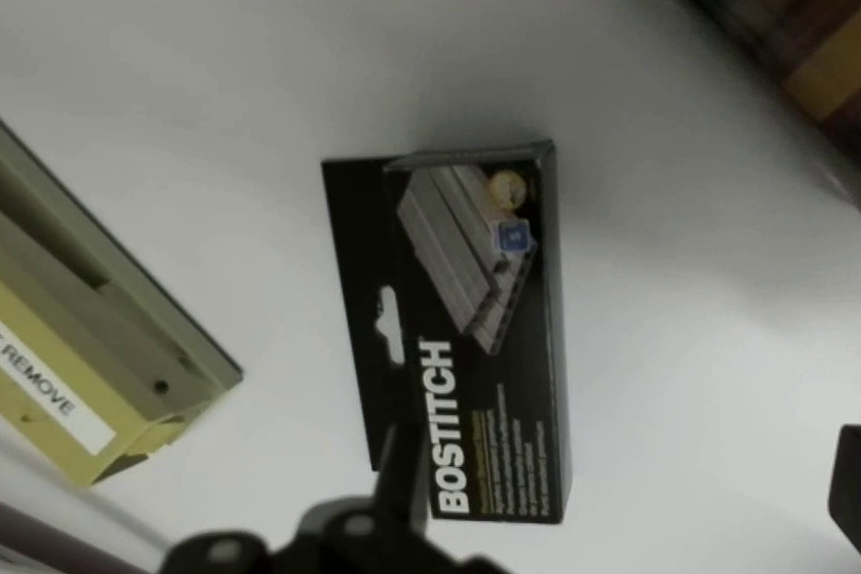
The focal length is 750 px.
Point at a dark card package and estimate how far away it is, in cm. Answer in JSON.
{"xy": [441, 215], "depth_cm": 19.9}
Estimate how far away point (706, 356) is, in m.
0.231
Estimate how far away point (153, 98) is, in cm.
24.2
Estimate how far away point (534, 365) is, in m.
0.209
